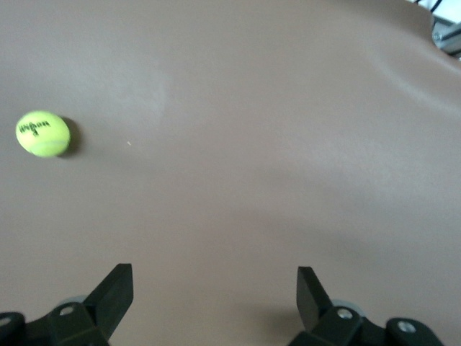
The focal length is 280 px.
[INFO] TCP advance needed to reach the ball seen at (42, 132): 9.8 inches
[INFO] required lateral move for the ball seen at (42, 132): Left
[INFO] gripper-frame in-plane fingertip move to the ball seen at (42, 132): 10.6 inches to the left, 4.1 inches up
